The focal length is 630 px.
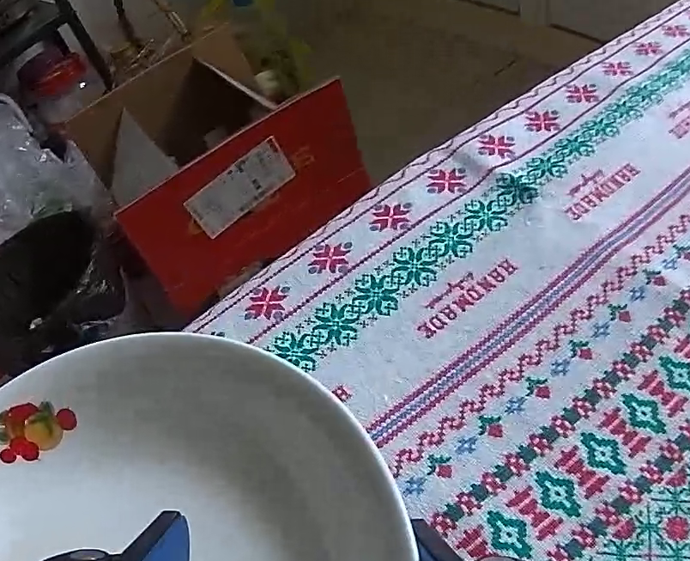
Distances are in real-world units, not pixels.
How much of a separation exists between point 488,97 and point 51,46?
0.97m

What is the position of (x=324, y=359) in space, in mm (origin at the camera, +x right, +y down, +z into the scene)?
(-7, 26, 211)

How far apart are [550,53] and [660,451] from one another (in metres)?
1.23

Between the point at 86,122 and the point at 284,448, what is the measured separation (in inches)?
34.75

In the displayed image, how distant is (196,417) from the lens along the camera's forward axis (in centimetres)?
16.6

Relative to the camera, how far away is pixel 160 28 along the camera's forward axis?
54.95 inches

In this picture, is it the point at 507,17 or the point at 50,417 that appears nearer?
the point at 50,417

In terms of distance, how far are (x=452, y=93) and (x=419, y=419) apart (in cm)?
117.2

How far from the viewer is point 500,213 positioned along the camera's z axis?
235 mm

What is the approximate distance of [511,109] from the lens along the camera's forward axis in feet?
0.91

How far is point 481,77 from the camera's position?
1.27 meters

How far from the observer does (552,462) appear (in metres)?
0.17

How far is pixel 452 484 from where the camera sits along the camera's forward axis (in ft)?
0.56

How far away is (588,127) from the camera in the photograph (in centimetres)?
25.2

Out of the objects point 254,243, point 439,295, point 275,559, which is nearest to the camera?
point 275,559

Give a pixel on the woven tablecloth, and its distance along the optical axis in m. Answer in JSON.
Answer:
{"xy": [617, 343], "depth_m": 0.188}

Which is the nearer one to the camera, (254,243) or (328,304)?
(328,304)

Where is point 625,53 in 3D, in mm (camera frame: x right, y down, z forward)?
(140, -117, 285)
